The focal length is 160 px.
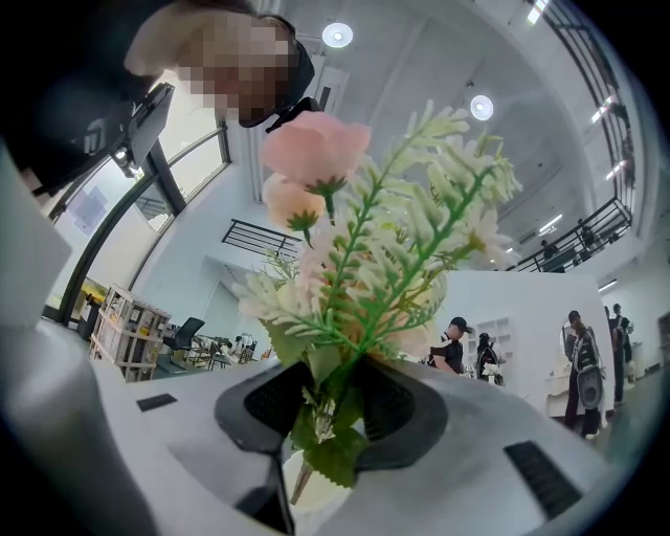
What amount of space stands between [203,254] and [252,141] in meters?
2.73

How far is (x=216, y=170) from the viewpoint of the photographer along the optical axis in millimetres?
2799

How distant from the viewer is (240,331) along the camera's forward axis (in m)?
4.80

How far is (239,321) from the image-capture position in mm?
4922

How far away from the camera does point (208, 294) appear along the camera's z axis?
3.44 m

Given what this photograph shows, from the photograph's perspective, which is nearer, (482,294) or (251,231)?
(482,294)

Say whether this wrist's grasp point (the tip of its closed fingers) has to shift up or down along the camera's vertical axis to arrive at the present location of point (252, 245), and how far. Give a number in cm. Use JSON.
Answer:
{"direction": "up", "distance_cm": 67.3}

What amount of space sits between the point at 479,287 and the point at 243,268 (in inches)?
193.53

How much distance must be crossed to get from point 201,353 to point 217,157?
4.80 m

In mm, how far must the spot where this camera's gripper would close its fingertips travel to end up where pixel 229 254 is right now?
3968

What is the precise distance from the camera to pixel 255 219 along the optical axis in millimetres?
3796

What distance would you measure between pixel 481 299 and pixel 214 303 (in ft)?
20.64

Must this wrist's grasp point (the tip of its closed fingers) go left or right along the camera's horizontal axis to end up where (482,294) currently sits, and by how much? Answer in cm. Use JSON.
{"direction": "right", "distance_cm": 277.3}

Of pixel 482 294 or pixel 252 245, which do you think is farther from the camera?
pixel 252 245

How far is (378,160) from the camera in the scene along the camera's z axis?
10.737 feet

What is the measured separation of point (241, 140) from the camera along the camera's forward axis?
260.5 centimetres

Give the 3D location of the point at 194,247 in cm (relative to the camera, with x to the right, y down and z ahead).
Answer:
(-291.7, -48.7, 262.2)

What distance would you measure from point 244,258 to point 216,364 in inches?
116.58

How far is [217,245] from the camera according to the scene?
3.24m

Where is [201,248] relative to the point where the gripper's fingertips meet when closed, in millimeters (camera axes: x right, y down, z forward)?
(-2918, -545, 2740)

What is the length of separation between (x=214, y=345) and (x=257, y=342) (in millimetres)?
1564

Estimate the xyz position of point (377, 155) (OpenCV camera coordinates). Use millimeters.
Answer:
(995, -2721, 3170)

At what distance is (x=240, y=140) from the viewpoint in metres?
2.60

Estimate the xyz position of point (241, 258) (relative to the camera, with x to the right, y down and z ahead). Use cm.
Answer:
(-212.8, -29.5, 328.0)
